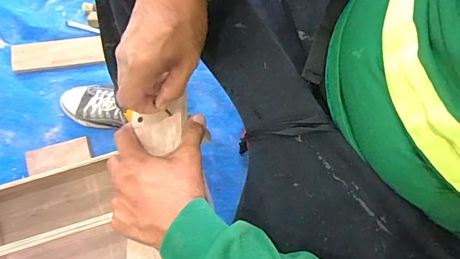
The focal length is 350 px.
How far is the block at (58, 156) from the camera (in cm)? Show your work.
Edges: (26, 164), (89, 147)
True size ≈ 15.4 cm
Apparent size = sqrt((89 - 26)^2 + (164 - 147)^2) = 65 px
Distance from the camera = focal length * true size / apparent size = 350 * 15.4 / 65 = 82.9 cm
